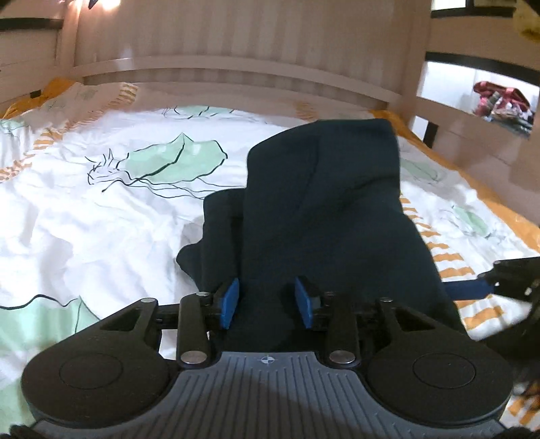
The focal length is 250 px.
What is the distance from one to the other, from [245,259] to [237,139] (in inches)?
19.51

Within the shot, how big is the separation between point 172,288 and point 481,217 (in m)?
0.636

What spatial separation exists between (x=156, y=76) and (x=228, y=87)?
1.259ft

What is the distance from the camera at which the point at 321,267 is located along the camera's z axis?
0.140m

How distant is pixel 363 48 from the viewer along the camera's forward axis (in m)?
0.999

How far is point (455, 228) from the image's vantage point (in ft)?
1.217

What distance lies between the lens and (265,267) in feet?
0.469

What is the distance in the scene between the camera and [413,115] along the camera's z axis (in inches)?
41.11

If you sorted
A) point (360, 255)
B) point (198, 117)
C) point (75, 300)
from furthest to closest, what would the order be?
point (198, 117) → point (75, 300) → point (360, 255)

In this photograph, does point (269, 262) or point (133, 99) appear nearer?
point (269, 262)

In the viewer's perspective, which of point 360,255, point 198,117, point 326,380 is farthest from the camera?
point 198,117

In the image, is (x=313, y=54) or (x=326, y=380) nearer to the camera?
(x=326, y=380)

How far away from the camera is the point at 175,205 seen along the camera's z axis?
1.050 feet

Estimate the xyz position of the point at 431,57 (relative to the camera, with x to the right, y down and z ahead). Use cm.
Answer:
(81.4, -83.4, 82.6)

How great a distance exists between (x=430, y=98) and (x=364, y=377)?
1.436m

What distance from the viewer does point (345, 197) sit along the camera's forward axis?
0.158 m

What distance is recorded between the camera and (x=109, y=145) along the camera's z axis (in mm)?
488

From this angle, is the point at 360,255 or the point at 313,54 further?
the point at 313,54

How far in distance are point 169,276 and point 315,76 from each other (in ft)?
3.954

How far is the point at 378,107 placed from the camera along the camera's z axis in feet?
3.821

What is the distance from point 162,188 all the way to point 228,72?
97.8cm

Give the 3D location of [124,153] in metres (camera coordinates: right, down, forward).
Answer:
(-0.310, -0.157, 0.467)

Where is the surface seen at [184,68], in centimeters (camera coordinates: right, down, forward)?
(-40.1, -76.8, 100.1)
